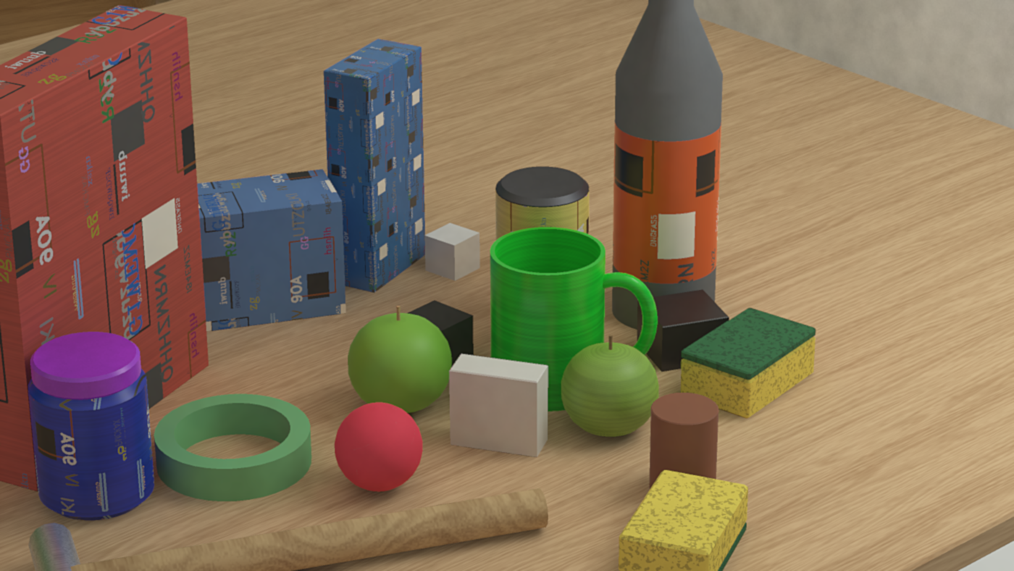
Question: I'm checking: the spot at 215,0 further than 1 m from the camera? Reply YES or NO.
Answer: YES

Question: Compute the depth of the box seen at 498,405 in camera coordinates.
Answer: 1.63 m or so.

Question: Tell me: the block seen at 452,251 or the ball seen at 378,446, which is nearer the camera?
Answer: The ball, I think.

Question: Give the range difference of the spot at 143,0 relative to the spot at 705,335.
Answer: About 1.56 m further away.

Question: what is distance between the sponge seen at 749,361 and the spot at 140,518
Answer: Roughly 0.42 m in a straight line.

